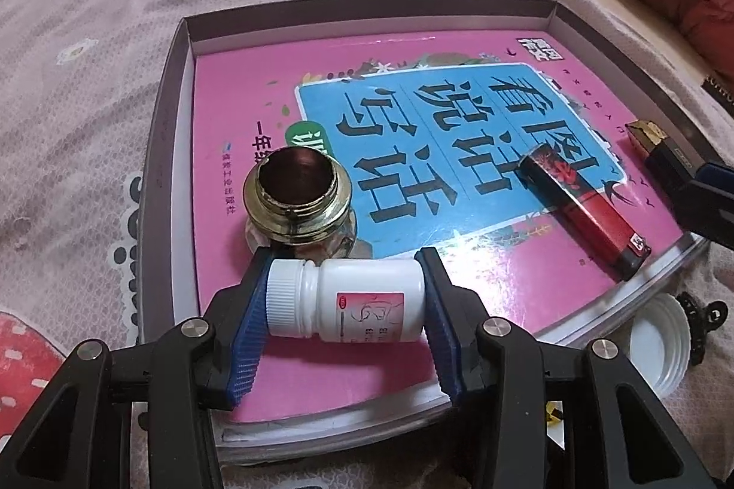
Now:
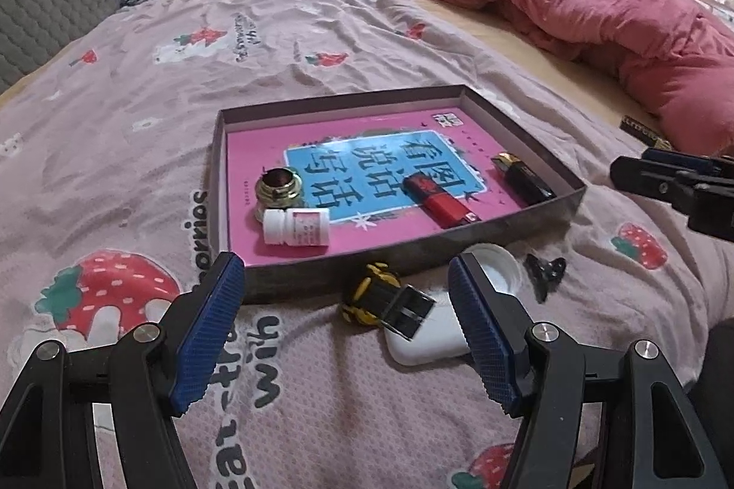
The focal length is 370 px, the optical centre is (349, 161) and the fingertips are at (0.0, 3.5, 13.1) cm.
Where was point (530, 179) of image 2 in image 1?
[688, 170]
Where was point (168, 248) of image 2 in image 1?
[85, 314]
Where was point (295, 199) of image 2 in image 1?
[335, 227]
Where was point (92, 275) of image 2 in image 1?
out of view
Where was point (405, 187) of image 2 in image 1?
[523, 172]
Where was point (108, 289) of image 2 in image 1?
[0, 404]
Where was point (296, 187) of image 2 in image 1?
[336, 201]
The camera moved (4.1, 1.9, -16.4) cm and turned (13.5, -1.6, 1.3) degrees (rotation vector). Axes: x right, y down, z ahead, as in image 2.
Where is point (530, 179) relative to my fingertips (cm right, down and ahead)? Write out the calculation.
In image 1: (688, 170)
Lens distortion: too large to triangulate
Depth by eye ≈ 30.0 cm
Right of the camera ≈ 16.0 cm
Down from the camera ≈ 1.5 cm
Offset = (right, down, depth) - fingertips = (16.0, 1.5, 30.0) - (0.0, 3.5, 13.1) = (16.0, -2.0, 16.9) cm
Between the fingers? no
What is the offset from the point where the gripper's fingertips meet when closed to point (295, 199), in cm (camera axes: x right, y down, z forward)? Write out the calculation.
In image 1: (335, 227)
Lens distortion: small
Corrected for the turn = (335, 227) rotated by (-13.5, 1.6, -1.3) degrees = (347, 323)
Shift in y = 323 - 199 = 124 px
Pixels from centre = 323 - 161 = 162 px
Depth = (focal length × move down - pixels from centre × move ahead) / shift = (370 × 1.9 - 162 × (-16.4)) / 124 = (703 - (-2656.8)) / 124 = 3359.8 / 124 = 27.1 cm
Right of the camera = (x - centre x) × depth / focal length = (295 - 349) × 27.1 / 370 = -4.0 cm
Down from the camera = (y - centre y) × depth / focal length = (199 - 161) × 27.1 / 370 = 2.8 cm
Offset = (right, down, depth) - fingertips = (-4.0, 2.8, 27.1) - (0.0, 3.5, 13.1) = (-4.0, -0.7, 14.0) cm
Between the fingers? no
